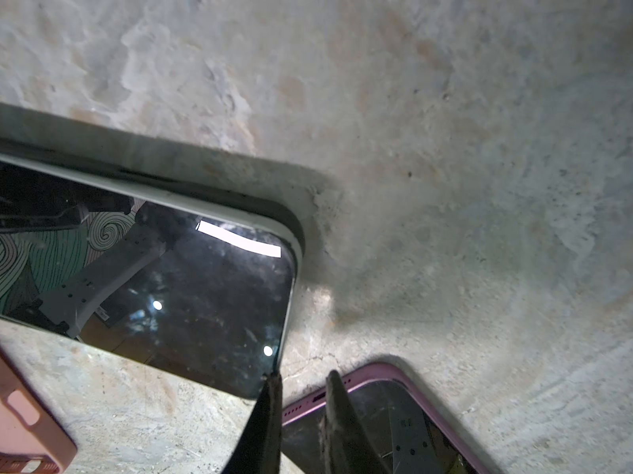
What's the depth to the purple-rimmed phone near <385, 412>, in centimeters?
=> 11.5
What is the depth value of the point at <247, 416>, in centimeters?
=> 13.4
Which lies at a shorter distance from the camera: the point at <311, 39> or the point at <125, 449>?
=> point at <311, 39>
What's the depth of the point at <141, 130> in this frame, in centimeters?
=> 8.3
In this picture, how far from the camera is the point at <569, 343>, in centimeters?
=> 10.3
